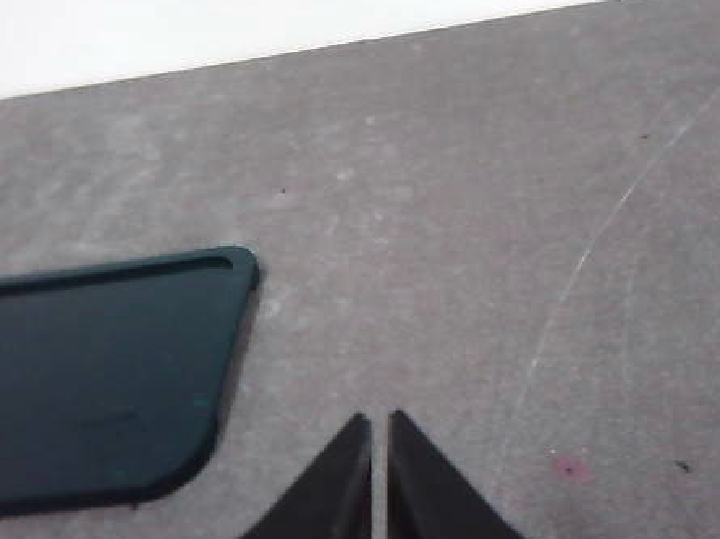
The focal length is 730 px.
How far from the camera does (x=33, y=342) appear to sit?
0.37 metres

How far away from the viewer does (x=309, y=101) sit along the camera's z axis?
0.59 metres

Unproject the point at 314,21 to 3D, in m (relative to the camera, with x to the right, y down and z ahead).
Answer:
(-0.042, -0.231, 0.680)

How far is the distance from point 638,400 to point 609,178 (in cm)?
17.1

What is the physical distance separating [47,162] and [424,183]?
1.041 feet

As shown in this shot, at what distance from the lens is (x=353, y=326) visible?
1.105 feet

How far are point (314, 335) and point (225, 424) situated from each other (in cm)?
6.0

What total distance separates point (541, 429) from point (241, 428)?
0.386ft

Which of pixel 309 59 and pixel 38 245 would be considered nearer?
pixel 38 245

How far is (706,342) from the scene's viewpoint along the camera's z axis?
0.29 metres

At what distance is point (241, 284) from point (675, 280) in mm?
207

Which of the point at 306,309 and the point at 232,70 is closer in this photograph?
the point at 306,309

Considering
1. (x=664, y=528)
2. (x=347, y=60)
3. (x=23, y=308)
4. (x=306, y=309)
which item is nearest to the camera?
(x=664, y=528)

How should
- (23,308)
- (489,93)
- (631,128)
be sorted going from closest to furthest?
(23,308) < (631,128) < (489,93)

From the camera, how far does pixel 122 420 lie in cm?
30.8

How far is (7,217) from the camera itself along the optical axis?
0.51 m

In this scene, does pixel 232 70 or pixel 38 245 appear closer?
pixel 38 245

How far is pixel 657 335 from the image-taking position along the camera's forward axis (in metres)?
0.29

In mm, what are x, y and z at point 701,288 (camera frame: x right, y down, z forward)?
(148, 8, 314)

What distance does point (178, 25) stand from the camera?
0.69 m

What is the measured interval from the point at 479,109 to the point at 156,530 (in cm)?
36.2

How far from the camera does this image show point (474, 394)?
0.942 ft

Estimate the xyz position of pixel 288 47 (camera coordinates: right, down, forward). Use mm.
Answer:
(-68, -211, 695)
